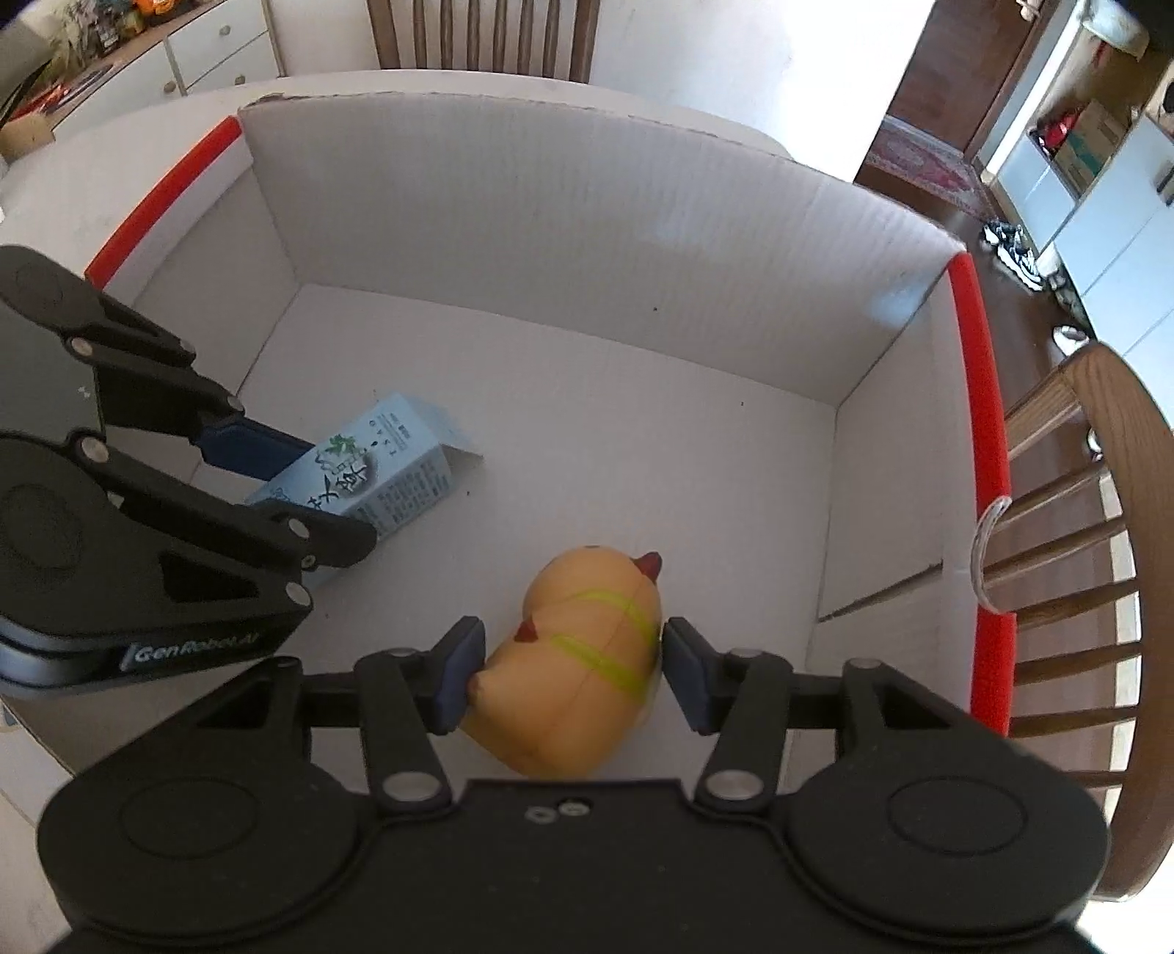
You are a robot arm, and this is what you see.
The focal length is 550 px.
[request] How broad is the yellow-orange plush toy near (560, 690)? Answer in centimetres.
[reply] 3.8 cm
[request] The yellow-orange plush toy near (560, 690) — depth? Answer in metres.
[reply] 0.124 m
